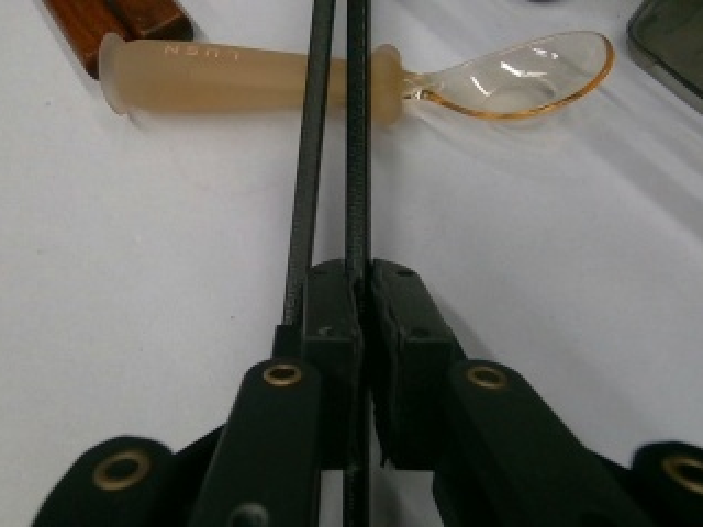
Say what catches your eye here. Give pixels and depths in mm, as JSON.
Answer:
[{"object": "amber spoon", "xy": [387, 88], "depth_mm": 125}]

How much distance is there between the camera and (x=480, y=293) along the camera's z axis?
4.57 inches

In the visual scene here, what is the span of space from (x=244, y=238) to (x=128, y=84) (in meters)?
0.051

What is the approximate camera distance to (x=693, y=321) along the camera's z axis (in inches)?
4.54

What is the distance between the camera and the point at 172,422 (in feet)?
0.336

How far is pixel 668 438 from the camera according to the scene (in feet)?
0.347

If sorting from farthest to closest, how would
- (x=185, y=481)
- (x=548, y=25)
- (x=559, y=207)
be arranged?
(x=548, y=25) > (x=559, y=207) > (x=185, y=481)

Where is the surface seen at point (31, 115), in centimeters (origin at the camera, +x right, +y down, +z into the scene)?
(-9.3, -4.3, 13.1)

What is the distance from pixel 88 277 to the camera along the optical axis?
114mm

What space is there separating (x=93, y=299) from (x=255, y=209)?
0.046m

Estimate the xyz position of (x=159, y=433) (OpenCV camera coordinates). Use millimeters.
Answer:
(-43, 38, 101)

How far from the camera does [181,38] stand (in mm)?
135

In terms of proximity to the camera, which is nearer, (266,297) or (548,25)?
(266,297)

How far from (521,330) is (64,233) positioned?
11.6cm

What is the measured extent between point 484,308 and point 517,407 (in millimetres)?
52

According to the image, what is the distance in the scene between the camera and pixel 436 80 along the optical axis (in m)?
0.132

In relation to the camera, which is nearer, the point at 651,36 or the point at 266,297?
the point at 266,297

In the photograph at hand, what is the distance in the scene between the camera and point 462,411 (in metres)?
0.064
